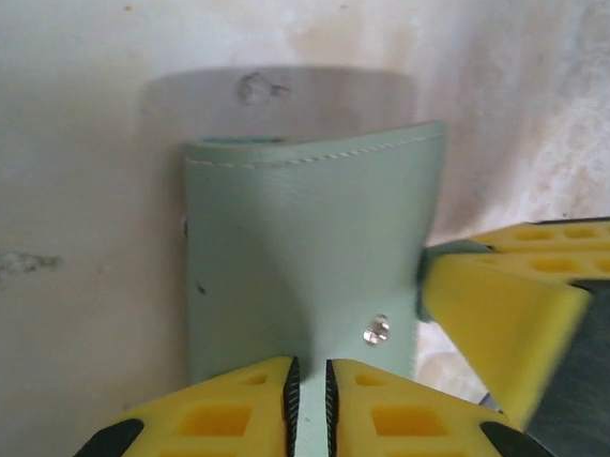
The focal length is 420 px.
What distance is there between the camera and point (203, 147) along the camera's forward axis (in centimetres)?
7.0

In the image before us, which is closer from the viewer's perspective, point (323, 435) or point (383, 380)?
point (383, 380)

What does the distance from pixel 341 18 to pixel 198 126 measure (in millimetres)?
43

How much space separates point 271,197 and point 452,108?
9.3 centimetres

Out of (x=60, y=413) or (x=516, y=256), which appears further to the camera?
(x=516, y=256)

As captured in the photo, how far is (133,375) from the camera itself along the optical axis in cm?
8.5

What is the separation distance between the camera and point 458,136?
0.488ft

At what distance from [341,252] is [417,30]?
2.68 inches

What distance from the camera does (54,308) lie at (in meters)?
0.070

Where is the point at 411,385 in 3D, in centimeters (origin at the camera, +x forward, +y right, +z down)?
(7.5, 1.9, 2.8)

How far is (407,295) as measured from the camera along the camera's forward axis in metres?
0.116

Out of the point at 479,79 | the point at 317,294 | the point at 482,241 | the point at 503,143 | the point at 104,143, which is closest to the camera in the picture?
the point at 104,143

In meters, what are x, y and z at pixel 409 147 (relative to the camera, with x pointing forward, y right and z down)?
(0.097, 0.024, -0.019)

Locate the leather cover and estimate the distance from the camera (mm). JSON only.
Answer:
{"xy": [304, 253], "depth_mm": 83}

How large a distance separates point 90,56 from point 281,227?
0.134ft

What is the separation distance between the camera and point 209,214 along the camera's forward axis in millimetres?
74

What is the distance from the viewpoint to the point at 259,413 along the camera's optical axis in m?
0.066

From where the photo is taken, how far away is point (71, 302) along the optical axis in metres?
0.072
